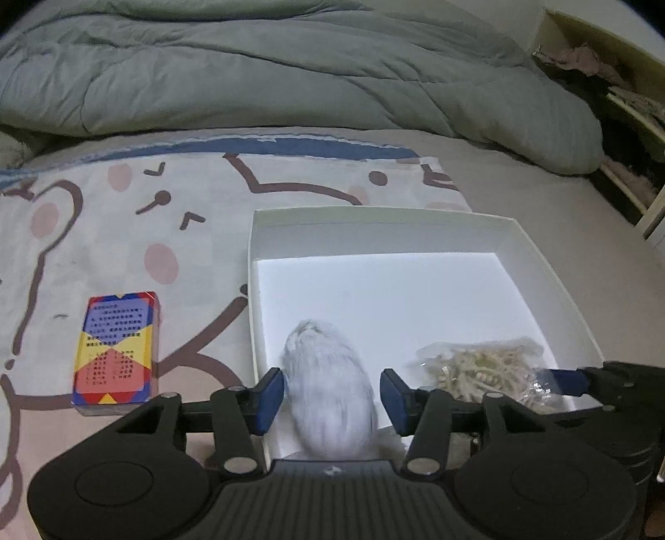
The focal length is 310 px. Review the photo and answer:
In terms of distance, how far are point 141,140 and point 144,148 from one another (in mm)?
90

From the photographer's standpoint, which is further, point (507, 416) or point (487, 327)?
point (487, 327)

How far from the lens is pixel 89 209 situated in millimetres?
231

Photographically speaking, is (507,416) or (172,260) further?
(172,260)

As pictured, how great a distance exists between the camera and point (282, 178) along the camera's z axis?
1.011 ft

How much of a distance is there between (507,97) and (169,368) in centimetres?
84.7

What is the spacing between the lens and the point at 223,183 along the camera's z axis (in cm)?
28.6

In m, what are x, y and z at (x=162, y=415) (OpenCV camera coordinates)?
(-0.050, 0.034, 0.078)

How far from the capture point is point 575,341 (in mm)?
220

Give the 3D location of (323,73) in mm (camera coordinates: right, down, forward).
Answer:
(-14, -396, 430)

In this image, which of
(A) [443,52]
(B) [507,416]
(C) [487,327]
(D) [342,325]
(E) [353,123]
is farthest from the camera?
(A) [443,52]

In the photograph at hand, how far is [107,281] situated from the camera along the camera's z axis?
0.208 m

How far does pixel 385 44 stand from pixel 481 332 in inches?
22.77

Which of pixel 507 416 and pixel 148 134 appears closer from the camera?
pixel 507 416

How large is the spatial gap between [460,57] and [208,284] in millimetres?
880

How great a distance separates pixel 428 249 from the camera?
0.957ft

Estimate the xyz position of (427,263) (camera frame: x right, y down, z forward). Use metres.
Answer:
(0.090, -0.037, 0.284)

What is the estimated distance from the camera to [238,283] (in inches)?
9.40

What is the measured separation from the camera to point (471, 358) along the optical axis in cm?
19.7

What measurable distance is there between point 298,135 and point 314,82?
0.130 m

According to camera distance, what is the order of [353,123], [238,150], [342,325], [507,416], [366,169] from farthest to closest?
[353,123], [366,169], [238,150], [342,325], [507,416]

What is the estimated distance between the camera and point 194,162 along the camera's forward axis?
11.29 inches

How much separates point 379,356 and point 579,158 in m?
0.956
